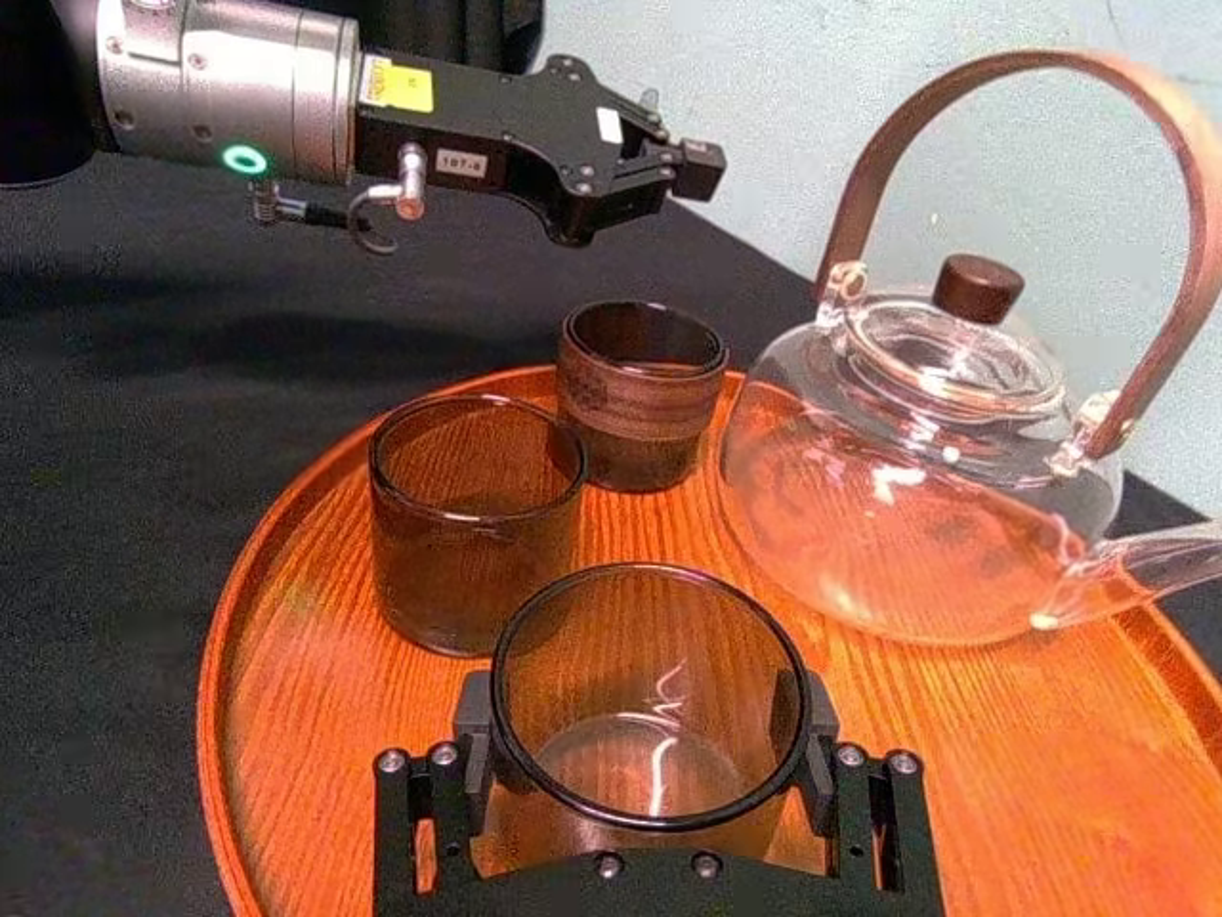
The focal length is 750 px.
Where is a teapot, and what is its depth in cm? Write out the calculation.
Position in the image: (919, 478)
Endpoints: (969, 63), (969, 642)
Span in the image = 642 - 63 = 579 px
True span ≈ 19.1 cm
Distance = focal length · true span / span in the image = 750 · 19.1 / 579 = 24.7 cm
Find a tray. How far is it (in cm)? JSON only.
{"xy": [1072, 746], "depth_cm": 24.6}
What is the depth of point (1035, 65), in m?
0.22
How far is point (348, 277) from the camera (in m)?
0.48
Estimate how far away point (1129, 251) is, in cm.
40.5
